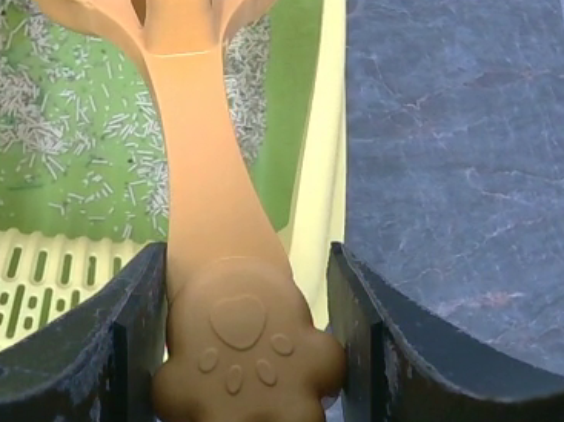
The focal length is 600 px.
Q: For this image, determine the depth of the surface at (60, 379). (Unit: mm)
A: ~70mm
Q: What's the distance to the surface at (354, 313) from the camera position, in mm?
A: ~116mm
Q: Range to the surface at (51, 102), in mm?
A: ~391mm
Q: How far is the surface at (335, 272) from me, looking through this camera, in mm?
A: ~137mm
